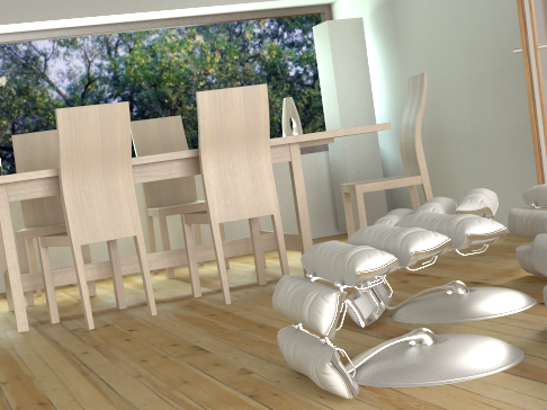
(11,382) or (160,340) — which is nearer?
(11,382)

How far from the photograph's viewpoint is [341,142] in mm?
7173

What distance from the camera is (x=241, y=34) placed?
306 inches

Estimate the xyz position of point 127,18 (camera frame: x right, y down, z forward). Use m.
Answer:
(-1.05, -1.34, 7.24)

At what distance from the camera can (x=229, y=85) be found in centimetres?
774

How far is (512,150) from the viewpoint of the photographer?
19.5ft

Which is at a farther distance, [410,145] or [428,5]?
[428,5]

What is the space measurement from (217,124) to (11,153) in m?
2.93

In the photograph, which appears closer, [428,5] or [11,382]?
[11,382]

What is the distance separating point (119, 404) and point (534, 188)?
2.15m

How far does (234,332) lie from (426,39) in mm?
3385

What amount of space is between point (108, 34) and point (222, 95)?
297 cm

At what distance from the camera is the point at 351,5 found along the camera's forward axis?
301 inches

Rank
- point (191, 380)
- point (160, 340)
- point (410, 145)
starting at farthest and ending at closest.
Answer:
point (410, 145) > point (160, 340) > point (191, 380)

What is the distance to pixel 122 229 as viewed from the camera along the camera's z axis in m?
4.69

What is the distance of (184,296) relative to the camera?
5.25m

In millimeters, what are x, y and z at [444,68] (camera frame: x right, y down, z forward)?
(1107, -887, 6536)

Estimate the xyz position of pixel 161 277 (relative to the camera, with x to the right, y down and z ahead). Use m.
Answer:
(-0.71, 0.46, 6.31)

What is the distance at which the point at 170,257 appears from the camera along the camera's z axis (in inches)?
216

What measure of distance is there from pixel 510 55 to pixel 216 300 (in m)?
2.30

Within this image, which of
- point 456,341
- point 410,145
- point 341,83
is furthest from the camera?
point 341,83

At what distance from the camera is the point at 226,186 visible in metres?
4.80

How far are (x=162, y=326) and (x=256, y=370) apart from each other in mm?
1235
